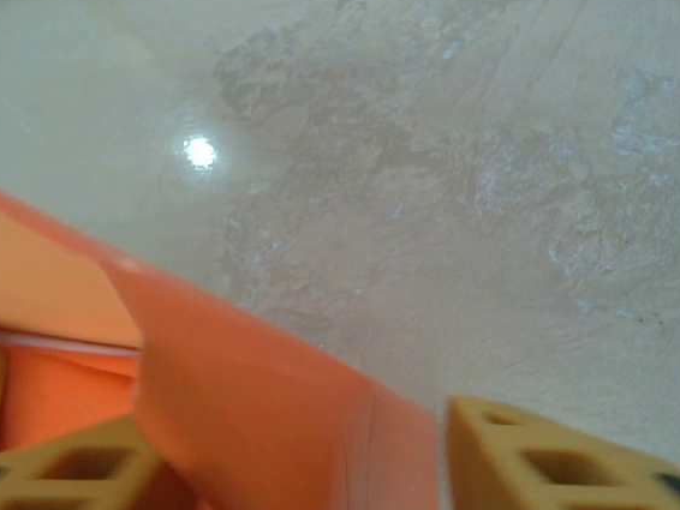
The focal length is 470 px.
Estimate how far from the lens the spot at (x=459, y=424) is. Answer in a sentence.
From where the picture was taken, the spot at (x=459, y=424) is about 8.5 centimeters away.
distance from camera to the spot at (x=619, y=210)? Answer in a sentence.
The spot at (x=619, y=210) appears at a camera distance of 24.5 centimeters.
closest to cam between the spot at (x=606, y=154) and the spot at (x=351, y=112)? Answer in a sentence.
Of the spot at (x=606, y=154) and the spot at (x=351, y=112), nearest the camera position is the spot at (x=606, y=154).
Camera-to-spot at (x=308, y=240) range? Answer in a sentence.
Relative to the camera, the spot at (x=308, y=240) sits at a depth of 28.9 centimeters.
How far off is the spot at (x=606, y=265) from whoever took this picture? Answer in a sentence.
The spot at (x=606, y=265) is at a depth of 23.8 centimeters.
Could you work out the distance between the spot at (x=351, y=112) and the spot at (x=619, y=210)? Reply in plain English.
Straight-line distance, the spot at (x=351, y=112) to the spot at (x=619, y=210): 16.8 centimeters.
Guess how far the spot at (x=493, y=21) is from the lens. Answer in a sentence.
The camera sees the spot at (x=493, y=21) at a depth of 30.7 centimeters.
